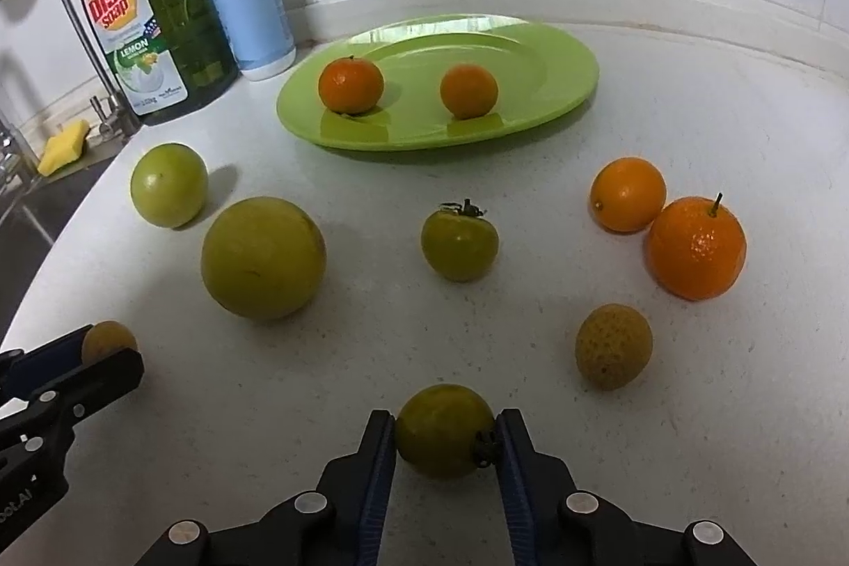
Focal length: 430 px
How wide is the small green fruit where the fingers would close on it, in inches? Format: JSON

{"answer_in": 1.0}

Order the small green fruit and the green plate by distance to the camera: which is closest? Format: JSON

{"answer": "small green fruit"}

